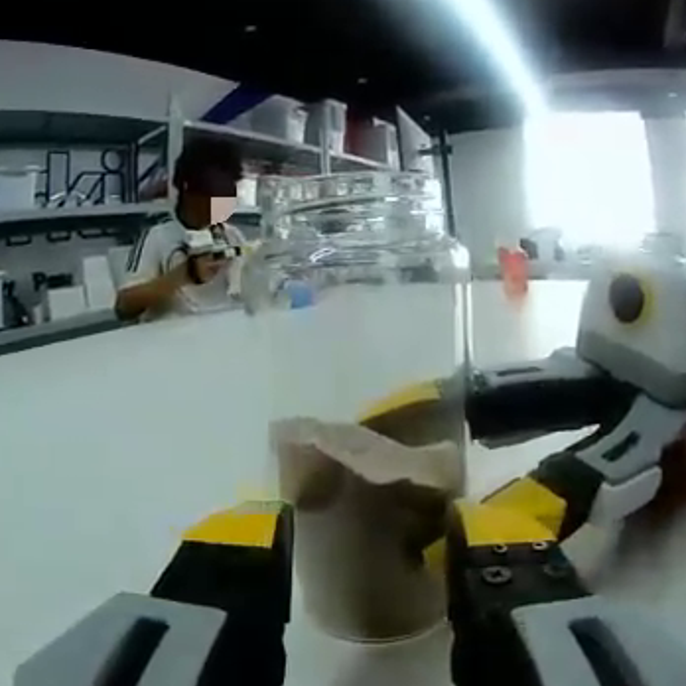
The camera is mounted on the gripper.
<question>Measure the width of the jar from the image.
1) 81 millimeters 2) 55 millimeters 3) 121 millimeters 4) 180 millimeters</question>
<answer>2) 55 millimeters</answer>
